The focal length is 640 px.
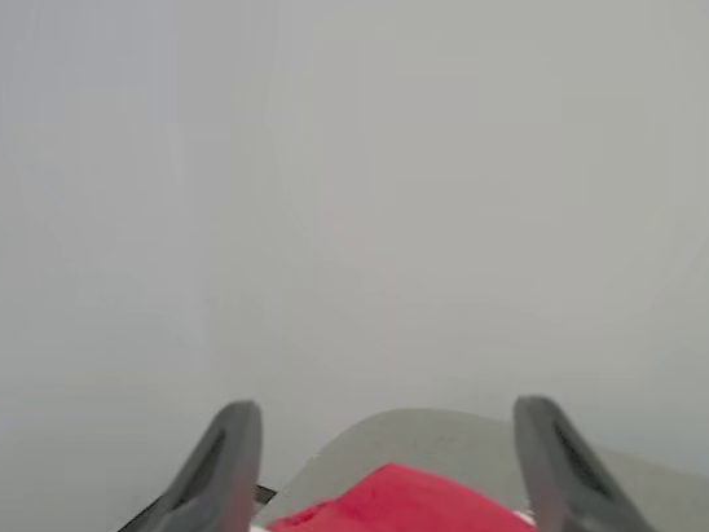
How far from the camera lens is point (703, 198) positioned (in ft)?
1.485

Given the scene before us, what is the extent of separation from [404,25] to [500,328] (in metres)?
0.267

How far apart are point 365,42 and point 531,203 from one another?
189 mm

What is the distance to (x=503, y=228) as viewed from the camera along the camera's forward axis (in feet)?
1.744

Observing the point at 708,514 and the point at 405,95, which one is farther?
the point at 405,95

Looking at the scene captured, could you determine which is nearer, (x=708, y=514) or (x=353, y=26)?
(x=708, y=514)

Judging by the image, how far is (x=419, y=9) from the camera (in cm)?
50.4

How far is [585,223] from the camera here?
1.633 ft

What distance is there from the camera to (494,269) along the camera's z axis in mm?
549

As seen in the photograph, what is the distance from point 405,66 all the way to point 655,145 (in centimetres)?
20.3

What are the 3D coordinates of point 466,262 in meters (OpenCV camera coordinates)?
(0.099, -0.003, 0.559)

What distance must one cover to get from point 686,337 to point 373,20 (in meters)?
0.359

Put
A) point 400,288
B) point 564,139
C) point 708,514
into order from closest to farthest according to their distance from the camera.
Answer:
point 708,514 → point 564,139 → point 400,288

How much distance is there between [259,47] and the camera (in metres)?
0.590

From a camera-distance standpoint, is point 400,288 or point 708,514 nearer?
point 708,514

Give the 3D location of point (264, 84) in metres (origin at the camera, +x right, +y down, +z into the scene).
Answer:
(-0.081, -0.164, 0.599)

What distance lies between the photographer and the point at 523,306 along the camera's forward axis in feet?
1.794

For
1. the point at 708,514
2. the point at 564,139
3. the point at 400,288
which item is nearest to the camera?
the point at 708,514

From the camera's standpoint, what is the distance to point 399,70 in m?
0.528

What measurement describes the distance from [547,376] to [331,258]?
0.768 feet

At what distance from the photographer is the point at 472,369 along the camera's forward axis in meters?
0.598

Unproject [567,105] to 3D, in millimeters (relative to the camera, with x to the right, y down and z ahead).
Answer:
(159, -120, 475)

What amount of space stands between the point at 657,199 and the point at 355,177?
0.255m
